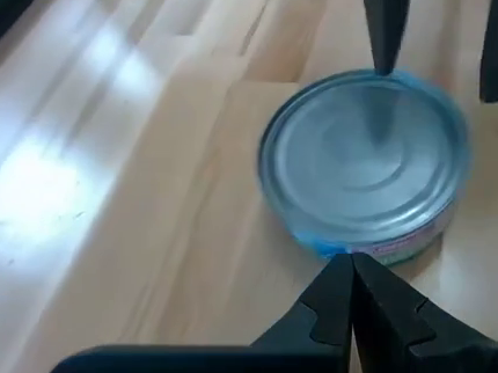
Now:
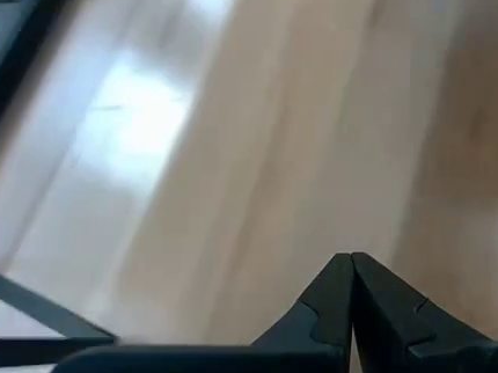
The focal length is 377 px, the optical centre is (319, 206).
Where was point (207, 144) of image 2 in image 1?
[108, 265]
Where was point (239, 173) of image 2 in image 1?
[142, 300]
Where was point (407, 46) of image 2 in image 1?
hidden
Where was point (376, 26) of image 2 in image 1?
hidden
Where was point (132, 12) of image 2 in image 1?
[30, 111]
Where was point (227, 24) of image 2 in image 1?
[137, 136]
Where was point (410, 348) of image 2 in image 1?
on the gripper
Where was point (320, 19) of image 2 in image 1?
[233, 139]
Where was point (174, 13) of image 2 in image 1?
[79, 118]
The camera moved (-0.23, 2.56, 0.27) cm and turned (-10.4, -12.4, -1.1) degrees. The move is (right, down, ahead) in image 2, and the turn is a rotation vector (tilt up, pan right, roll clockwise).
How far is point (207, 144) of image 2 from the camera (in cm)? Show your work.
Same point in image 1: (108, 265)
Lens distortion: small
Corrected for the turn = (108, 265) rotated by (10.4, 12.4, 1.1) degrees = (206, 191)
Parallax in y = 191 - 144 = 47 px
Pixels from centre = 191 - 206 = -15 px
Depth = (focal length · move down - pixels from centre · move ahead) / parallax = (377 · 2.56 - (-15) · 0.27) / 47 = (965.12 - (-4.05)) / 47 = 969.17 / 47 = 20.6 cm
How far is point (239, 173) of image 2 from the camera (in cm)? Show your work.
Same point in image 1: (142, 300)
Lens distortion: small
Corrected for the turn = (142, 300) rotated by (10.4, 12.4, 1.1) degrees = (236, 223)
Parallax in y = 223 - 173 = 50 px
Pixels from centre = 223 - 206 = 17 px
Depth = (focal length · move down - pixels from centre · move ahead) / parallax = (377 · 2.56 - 17 · 0.27) / 50 = (965.12 - 4.59) / 50 = 960.53 / 50 = 19.2 cm
